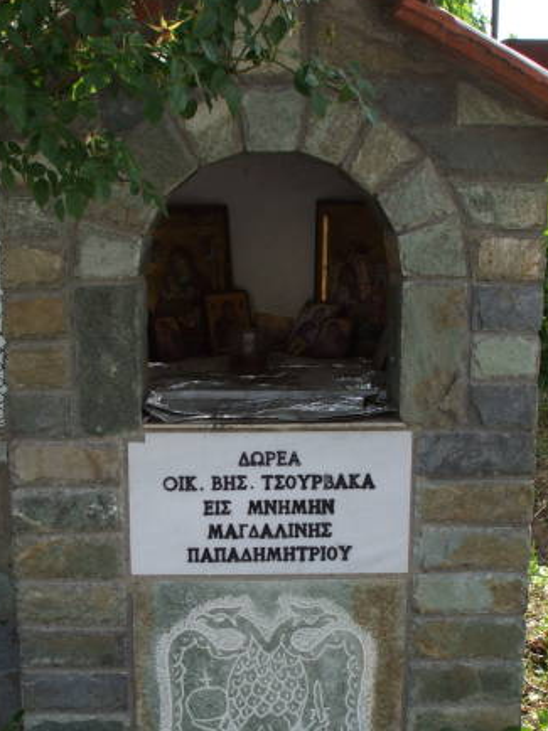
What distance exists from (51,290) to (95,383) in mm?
250

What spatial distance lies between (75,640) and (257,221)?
5.83 ft

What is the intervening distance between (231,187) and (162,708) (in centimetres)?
189

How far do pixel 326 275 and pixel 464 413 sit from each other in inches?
49.7

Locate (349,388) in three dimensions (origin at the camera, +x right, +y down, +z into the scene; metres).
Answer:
(0.22, 0.07, 2.94)

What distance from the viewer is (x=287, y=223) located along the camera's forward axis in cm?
373

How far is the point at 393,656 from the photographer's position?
8.59 feet

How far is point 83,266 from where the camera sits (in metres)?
2.45

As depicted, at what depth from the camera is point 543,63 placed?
25.5 ft

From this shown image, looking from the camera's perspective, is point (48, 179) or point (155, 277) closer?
point (48, 179)

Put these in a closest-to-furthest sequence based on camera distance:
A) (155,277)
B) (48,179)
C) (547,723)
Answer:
1. (48,179)
2. (547,723)
3. (155,277)

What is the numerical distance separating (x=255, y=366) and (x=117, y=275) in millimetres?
1046

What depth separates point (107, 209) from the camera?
2426 millimetres

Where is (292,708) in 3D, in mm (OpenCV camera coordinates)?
(51, 920, 2614)

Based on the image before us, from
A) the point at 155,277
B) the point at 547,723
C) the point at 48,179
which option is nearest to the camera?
the point at 48,179

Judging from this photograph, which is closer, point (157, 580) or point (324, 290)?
point (157, 580)

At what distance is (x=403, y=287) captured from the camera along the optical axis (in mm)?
2486

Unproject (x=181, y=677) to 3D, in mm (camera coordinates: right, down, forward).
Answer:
(-246, 832, 2589)

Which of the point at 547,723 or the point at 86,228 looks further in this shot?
the point at 547,723

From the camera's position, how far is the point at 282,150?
97.0 inches

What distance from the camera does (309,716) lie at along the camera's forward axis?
8.59ft

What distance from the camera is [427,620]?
2.61 meters

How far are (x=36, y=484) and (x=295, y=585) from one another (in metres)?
0.72
